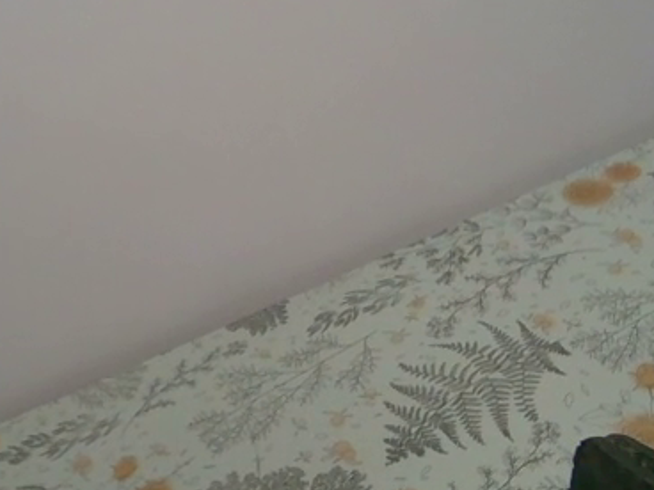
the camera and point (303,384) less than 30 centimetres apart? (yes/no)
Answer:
no
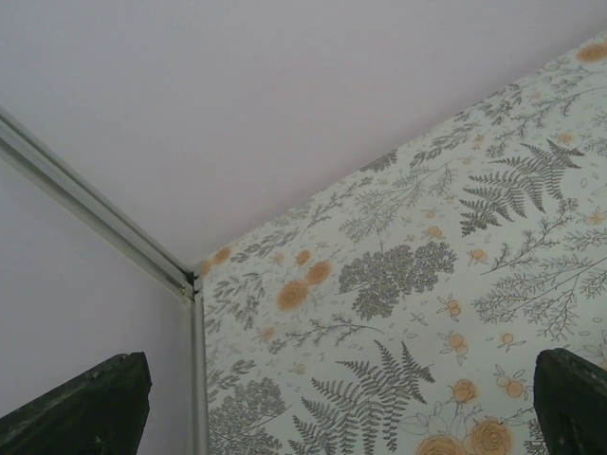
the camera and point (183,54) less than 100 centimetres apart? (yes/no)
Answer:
yes
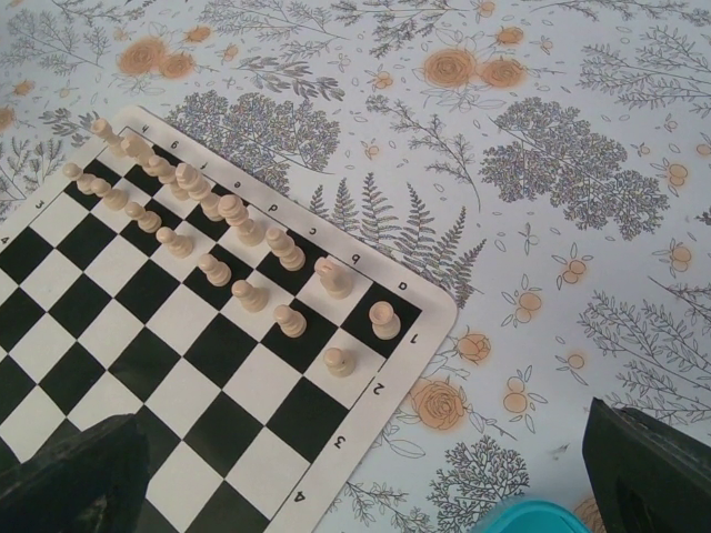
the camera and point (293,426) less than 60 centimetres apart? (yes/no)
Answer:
yes
